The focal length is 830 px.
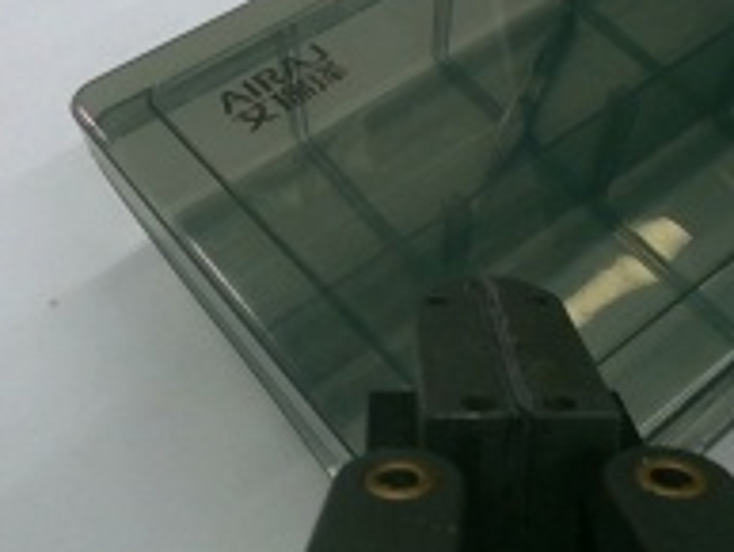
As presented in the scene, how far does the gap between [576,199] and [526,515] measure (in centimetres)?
13.9

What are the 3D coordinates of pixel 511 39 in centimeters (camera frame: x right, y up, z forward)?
(4.1, 6.6, 23.0)

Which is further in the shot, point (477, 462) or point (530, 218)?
point (530, 218)

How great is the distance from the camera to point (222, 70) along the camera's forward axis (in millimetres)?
199

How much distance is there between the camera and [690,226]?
0.651 feet

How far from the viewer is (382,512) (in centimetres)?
6.8

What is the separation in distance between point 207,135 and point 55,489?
8.7cm

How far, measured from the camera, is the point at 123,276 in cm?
20.7

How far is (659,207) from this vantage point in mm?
203

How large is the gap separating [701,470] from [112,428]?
147mm

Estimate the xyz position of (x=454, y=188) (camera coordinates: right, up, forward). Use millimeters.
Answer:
(22, 22, 208)

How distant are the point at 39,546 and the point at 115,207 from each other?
8.5cm

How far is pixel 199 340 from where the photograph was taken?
7.78 inches

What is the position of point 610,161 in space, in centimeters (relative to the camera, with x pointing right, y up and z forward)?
(6.3, 2.9, 21.0)

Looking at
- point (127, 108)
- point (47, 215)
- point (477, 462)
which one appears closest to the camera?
point (477, 462)

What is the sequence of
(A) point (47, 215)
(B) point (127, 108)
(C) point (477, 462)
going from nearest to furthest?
(C) point (477, 462), (B) point (127, 108), (A) point (47, 215)

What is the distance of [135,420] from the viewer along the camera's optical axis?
7.42 inches

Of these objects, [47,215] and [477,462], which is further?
[47,215]

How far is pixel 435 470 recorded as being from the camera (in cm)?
7.3

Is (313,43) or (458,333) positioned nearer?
(458,333)

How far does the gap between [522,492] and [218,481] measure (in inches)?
4.50

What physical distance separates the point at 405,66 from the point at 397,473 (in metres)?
0.166

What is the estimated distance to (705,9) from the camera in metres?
0.230
